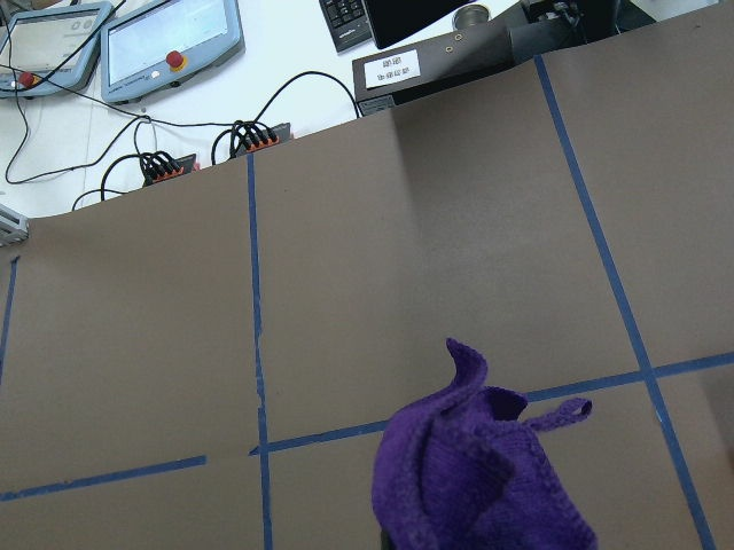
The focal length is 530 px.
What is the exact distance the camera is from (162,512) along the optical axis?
0.593 meters

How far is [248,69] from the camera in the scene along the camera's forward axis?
0.945 m

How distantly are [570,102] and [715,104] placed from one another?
0.490 ft

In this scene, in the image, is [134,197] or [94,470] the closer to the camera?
[94,470]

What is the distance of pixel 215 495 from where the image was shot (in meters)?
0.583

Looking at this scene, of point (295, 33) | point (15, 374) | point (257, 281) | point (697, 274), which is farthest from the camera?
point (295, 33)

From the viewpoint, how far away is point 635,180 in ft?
1.875

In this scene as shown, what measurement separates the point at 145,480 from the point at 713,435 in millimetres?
591

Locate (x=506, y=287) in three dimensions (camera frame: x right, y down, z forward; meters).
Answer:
(0.149, 0.015, 0.572)

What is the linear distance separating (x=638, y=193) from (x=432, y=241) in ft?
0.737

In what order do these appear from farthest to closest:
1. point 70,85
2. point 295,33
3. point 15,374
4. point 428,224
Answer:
point 70,85, point 295,33, point 15,374, point 428,224

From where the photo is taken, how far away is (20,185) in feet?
3.343

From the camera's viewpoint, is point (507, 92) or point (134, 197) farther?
point (134, 197)

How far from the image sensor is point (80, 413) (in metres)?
0.674

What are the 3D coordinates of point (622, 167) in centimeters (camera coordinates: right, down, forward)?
(27.8, -11.6, 58.2)

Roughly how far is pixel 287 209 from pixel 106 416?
345 mm

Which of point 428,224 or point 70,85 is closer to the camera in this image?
point 428,224

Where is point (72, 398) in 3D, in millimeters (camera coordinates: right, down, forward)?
(-383, 162, 685)

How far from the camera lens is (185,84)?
3.217 feet

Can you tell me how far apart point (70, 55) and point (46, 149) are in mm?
212

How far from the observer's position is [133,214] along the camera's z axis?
2.532ft

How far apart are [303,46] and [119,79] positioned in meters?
0.369

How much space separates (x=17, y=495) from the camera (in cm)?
65.8
